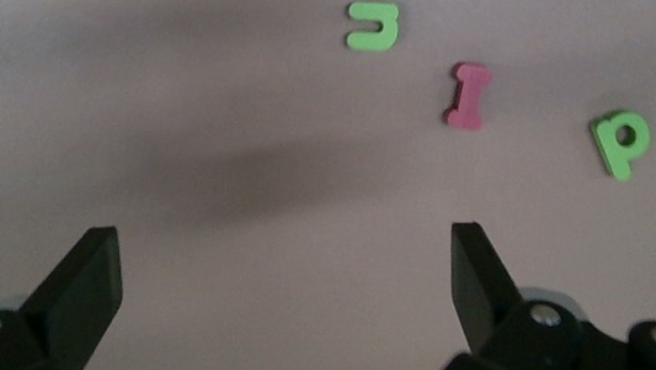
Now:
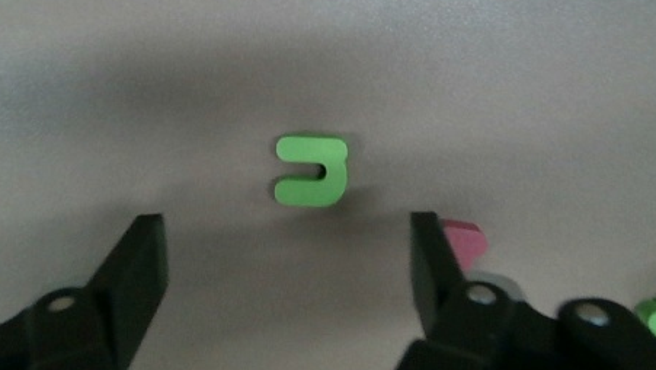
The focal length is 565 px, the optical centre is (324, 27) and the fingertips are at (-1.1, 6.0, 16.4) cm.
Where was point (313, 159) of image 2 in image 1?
[374, 18]
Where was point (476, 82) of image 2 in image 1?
out of view
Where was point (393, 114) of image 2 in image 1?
out of view
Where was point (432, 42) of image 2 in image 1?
out of view
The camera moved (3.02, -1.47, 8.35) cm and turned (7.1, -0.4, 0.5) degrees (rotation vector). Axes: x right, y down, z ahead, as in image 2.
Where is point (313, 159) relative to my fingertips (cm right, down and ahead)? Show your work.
Match in image 1: (374, 18)
Lens distortion: small
Corrected for the turn = (374, 18) rotated by (-7.1, 0.4, -0.5) degrees = (379, 88)
Disparity in y = 88 - 159 = -71 px
Pixels from centre = 88 - 27 = 61 px
Depth = (focal length · move down - pixels from centre · move ahead) / disparity = (565 · (-1.47) - 61 · 8.35) / (-71) = (-830.55 - 509.35) / (-71) = -1339.9 / (-71) = 18.9 cm
Right of the camera = (x - centre x) · depth / focal length = (313 - 324) · 18.9 / 565 = -0.4 cm
Down from the camera = (y - centre y) · depth / focal length = (159 - 27) · 18.9 / 565 = 4.4 cm
Offset = (right, down, depth) - fingertips = (-0.4, 4.4, 18.9) - (-1.1, 6.0, 16.4) = (0.7, -1.6, 2.5) cm
If I closed now, would that point be between the fingertips? no
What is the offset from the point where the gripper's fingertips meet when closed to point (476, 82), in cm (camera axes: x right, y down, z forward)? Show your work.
Match in image 1: out of view, so can't triangulate
Depth by eye ≈ 19.5 cm
Right of the camera = (x - centre x) · depth / focal length = (476 - 324) · 19.5 / 565 = 5.2 cm
Down from the camera = (y - centre y) · depth / focal length = (82 - 27) · 19.5 / 565 = 1.9 cm
Offset = (right, down, depth) - fingertips = (5.2, 1.9, 19.5) - (-1.1, 6.0, 16.4) = (6.3, -4.1, 3.1) cm
If I closed now, would that point be between the fingertips? no
